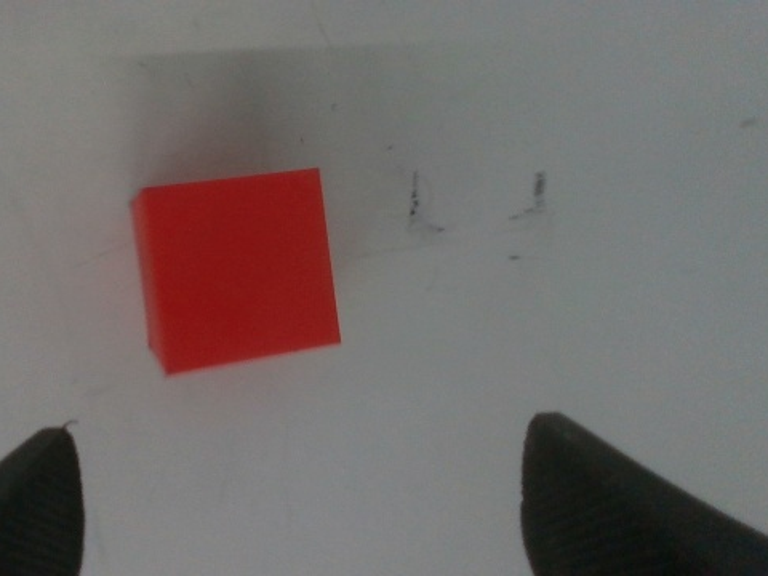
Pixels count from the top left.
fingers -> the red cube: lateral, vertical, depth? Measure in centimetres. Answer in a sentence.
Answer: Move 1.7 cm to the left, 1.4 cm up and 8.4 cm forward.
